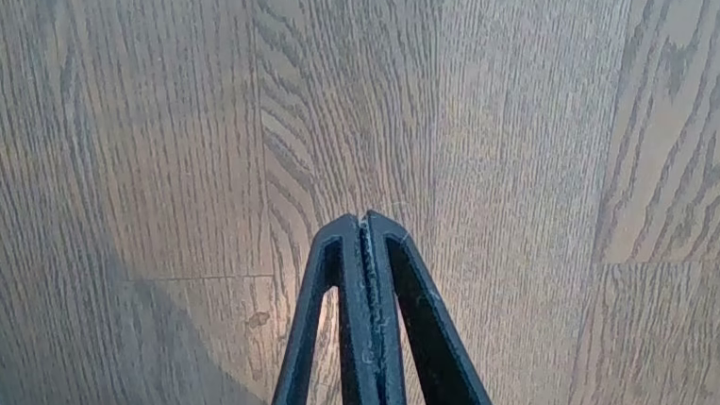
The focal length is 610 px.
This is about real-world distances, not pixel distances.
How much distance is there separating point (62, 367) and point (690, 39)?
542 mm

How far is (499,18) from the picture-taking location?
42.1 centimetres

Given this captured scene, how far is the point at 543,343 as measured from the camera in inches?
19.77

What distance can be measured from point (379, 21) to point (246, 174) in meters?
0.141

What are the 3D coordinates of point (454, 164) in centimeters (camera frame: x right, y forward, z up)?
(6.7, 45.2, 2.7)

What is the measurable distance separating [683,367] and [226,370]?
0.384 metres

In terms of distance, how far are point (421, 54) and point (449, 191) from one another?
100 millimetres

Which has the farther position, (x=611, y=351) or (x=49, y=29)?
(x=611, y=351)

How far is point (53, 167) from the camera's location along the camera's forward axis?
43.9cm

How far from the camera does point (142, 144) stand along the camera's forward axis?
0.437 m

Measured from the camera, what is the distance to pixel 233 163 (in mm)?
444

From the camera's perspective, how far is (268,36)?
41.8cm

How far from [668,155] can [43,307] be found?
49.6 cm

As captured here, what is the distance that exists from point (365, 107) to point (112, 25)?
0.181 metres

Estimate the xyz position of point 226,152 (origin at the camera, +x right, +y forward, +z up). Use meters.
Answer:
(-0.098, 0.442, 0.036)

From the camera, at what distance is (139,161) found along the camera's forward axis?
0.441m

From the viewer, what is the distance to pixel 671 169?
0.461 meters

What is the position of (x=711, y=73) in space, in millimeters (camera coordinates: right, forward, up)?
(238, 441, 87)

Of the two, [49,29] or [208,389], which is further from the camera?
[208,389]

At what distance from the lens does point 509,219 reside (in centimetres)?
46.7
